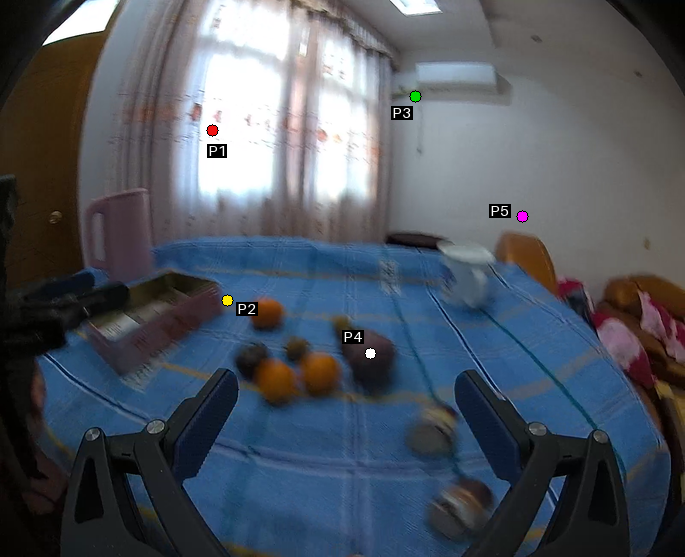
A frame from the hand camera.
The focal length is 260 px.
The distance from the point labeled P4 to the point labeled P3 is 2.91 metres.
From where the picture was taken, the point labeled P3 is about 2.09 metres away.
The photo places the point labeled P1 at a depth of 1.02 metres.
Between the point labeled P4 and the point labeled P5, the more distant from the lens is the point labeled P5.
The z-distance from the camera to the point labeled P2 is 0.41 metres.
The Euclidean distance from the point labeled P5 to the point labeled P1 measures 2.47 metres.
